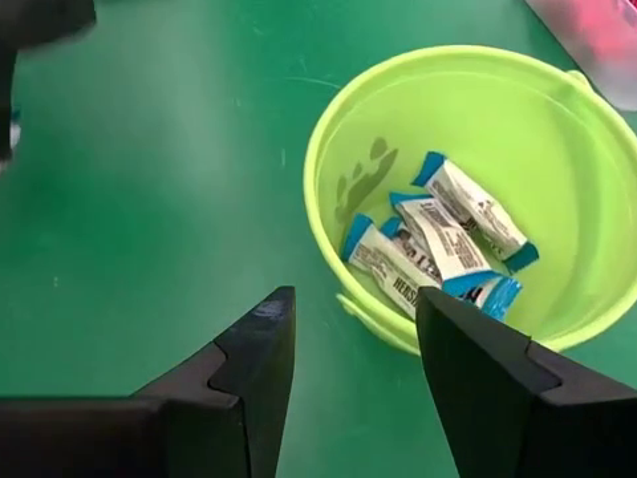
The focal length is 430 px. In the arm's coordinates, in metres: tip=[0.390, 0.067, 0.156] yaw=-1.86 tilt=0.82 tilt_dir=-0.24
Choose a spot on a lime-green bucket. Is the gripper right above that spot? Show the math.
Lime-green bucket: pixel (490, 183)
Where the gripper would land: (359, 390)
Offset right in the picture ≈ 0.085 m
Offset up in the picture ≈ 0.118 m
Picture right, in the arm's axes = (cos(yaw), sin(yaw)) = (cos(-1.86), sin(-1.86)) = (-0.285, -0.958)
Picture up, in the arm's axes = (-sin(yaw), cos(yaw)) = (0.958, -0.285)
Move = offset right × picture right + offset up × picture up = 0.085 × (-0.285, -0.958) + 0.118 × (0.958, -0.285) = (0.089, -0.115) m
New position = tip + move = (0.390, 0.067) + (0.089, -0.115) = (0.479, -0.048) m
Length of the move = √(0.089² + (-0.115)²) = 0.145 m
Lined up (within 0.02 m)? 0.145 ≥ 0.02, so no
